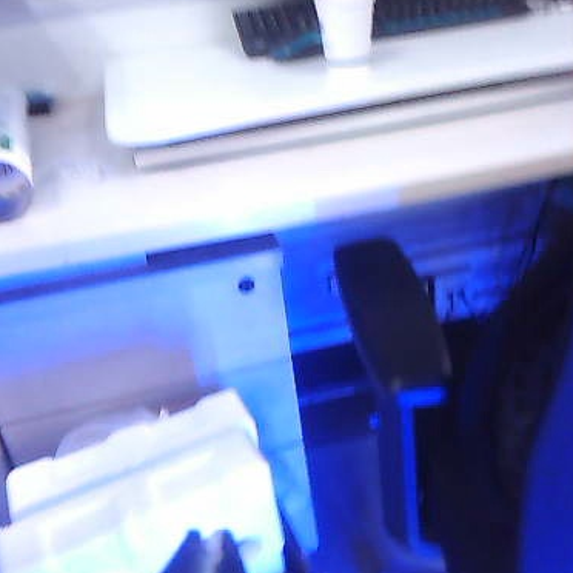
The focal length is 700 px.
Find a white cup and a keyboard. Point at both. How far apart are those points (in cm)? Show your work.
White cup: pixel (345, 5), depth: about 87.8 cm
Keyboard: pixel (279, 31), depth: about 104.7 cm
Offset in the image plane: about 8.7 cm
Depth offset = 104.7 - 87.8 = 16.9 cm
Straight-line distance = sqrt(offset in the image plane^2 + depth offset^2) = sqrt(8.7^2 + 16.9^2) = 19.0 cm
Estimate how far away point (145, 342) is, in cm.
90.9
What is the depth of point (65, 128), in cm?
101.1
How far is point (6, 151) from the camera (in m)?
0.721
